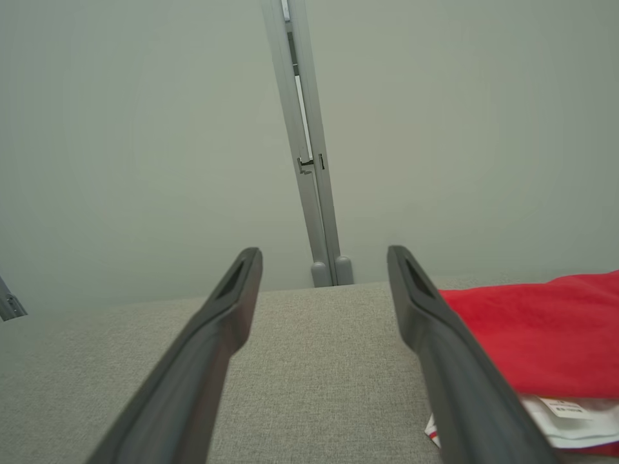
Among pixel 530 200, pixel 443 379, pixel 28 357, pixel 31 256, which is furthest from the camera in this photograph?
pixel 31 256

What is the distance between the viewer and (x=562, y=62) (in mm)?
424

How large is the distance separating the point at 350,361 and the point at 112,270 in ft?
2.13

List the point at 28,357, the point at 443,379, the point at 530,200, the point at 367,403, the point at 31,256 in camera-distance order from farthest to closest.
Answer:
the point at 31,256, the point at 530,200, the point at 28,357, the point at 367,403, the point at 443,379

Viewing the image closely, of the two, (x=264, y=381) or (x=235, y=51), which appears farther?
(x=235, y=51)

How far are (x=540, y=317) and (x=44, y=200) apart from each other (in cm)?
88.0

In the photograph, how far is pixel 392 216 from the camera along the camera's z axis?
580mm

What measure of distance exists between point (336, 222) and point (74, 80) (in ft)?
1.74

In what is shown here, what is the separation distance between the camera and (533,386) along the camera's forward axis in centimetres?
20.6

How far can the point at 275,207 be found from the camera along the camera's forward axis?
0.60 metres

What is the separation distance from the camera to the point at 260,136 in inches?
21.56

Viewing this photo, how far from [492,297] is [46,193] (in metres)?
0.83

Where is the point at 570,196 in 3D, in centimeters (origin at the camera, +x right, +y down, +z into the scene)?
(41.9, -5.7, 49.1)

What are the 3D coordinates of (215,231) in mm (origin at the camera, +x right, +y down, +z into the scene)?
(-189, -1, 644)

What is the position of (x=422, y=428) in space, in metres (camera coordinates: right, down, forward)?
(0.088, 0.153, 0.244)

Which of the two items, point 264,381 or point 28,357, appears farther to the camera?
point 28,357

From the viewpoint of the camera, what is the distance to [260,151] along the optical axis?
55.9 centimetres

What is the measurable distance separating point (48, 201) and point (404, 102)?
747 mm

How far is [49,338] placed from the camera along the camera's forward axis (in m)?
0.44

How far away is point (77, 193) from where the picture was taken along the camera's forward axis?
0.65 metres

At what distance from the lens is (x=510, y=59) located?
440mm

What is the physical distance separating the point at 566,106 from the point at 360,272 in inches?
16.96

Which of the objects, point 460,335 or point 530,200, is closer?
point 460,335
